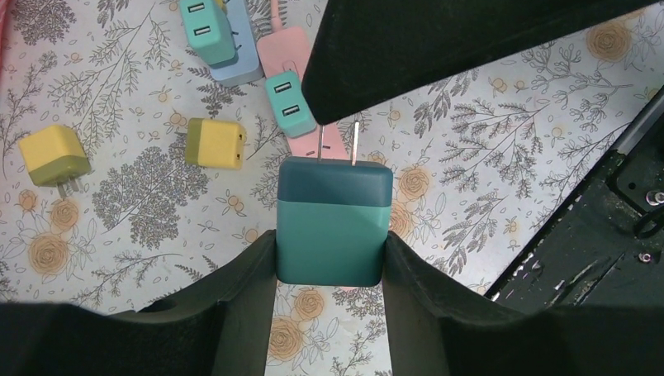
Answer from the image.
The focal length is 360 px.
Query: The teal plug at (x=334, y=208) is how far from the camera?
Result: Around 0.123 meters
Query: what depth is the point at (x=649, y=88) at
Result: Around 0.318 meters
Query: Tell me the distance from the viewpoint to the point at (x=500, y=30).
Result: Around 0.072 meters
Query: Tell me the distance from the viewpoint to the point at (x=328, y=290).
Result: Around 0.327 meters
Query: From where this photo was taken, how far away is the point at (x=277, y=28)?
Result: Around 0.319 meters
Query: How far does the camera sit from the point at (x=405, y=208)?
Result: Around 0.325 meters
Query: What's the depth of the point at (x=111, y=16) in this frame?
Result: Around 0.345 meters
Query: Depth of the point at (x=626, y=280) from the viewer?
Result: Around 0.310 meters
